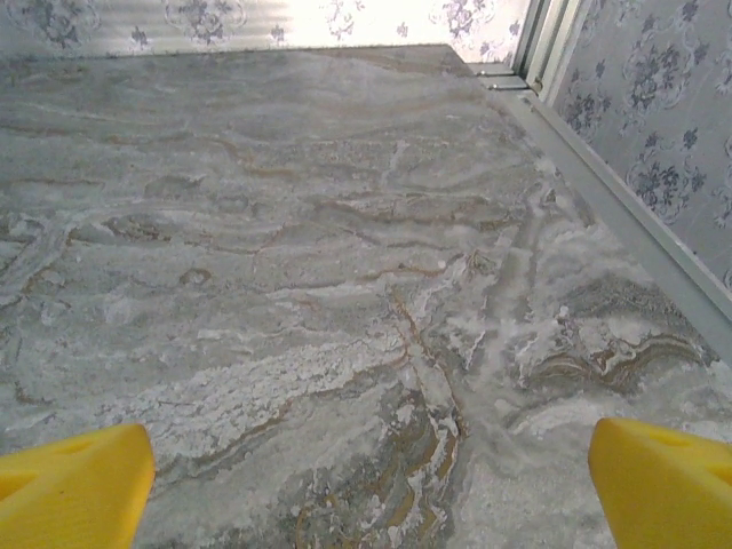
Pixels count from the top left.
Estimate the camera's range to point (120, 128). Answer in millimeters. Format: JSON
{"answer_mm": 304}
I'd like the distance from the camera to point (9, 382). Answer in millimeters. Format: JSON
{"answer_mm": 177}
Tell me how far it is between point (674, 255) and point (120, 128). Answer in millimeters. Format: JSON
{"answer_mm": 374}
What's the distance from my viewpoint to point (674, 255)? Answer in millimeters. Format: JSON
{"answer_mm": 278}
From where this photo was taken, how far away is point (177, 230)? Answer in millimeters. Format: JSON
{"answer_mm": 240}
What is the distance between the camera and point (228, 411)? Answer in millimeters. Format: JSON
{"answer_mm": 174}
